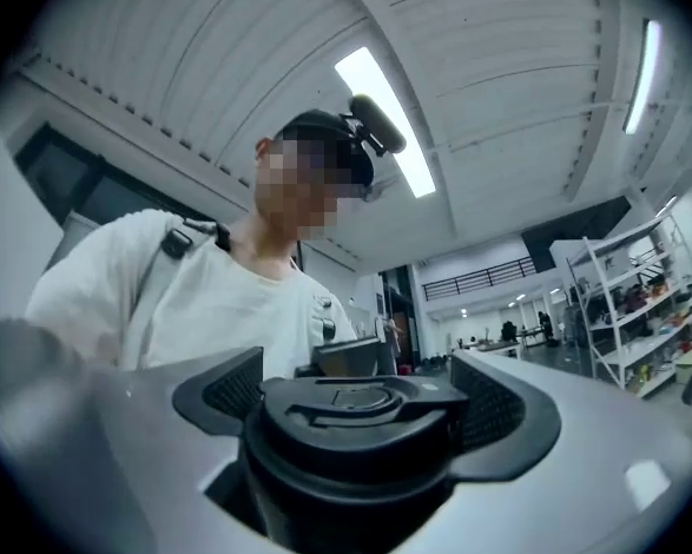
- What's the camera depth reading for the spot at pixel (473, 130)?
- 3.3 ft
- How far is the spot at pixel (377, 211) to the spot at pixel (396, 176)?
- 1.8 ft
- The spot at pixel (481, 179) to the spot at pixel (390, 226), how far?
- 4.2 ft
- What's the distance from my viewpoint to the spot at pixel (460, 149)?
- 4.0 ft
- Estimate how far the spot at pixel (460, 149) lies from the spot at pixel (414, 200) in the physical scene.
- 2.5 ft
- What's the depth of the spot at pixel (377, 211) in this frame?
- 6.7 ft
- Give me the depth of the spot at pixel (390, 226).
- 7.7 ft
